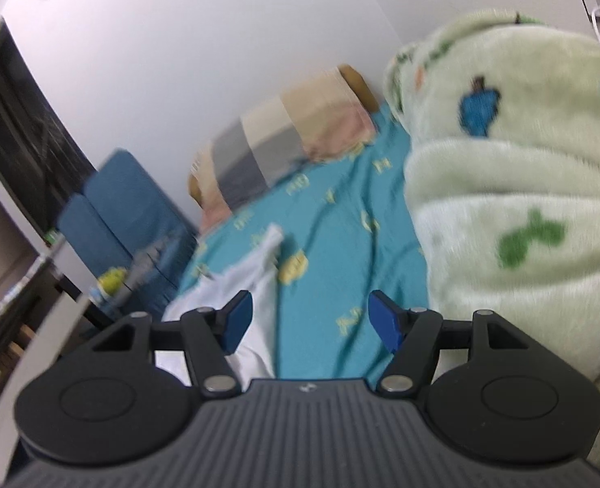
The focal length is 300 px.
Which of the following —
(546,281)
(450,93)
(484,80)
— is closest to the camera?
(546,281)

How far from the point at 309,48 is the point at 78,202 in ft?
4.53

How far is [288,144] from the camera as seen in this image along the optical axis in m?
0.98

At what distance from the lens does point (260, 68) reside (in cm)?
110.2

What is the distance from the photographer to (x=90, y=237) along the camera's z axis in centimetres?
137.1

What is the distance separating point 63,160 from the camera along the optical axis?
1.37 meters

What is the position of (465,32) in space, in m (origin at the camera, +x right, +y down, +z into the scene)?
(0.212, -0.268, 0.273)

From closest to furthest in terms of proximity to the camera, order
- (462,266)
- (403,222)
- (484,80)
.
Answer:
(462,266)
(484,80)
(403,222)

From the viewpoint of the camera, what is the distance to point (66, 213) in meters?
1.32

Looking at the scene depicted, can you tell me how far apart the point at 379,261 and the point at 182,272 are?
0.94 meters

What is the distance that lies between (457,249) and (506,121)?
4.72 inches

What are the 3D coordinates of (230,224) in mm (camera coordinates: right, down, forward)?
(-229, -64, 974)

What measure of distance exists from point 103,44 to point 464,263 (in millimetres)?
1631

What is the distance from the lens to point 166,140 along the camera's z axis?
1.26 metres

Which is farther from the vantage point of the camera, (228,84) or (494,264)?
(228,84)

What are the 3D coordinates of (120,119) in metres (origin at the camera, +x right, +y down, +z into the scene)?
(-0.883, -0.589, 1.191)

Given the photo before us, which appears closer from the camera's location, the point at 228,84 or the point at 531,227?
the point at 531,227

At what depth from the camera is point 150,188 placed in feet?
4.48

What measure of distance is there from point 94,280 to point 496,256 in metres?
2.10

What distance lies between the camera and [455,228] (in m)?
0.19

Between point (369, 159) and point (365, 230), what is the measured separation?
0.27m

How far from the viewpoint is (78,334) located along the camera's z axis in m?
1.24
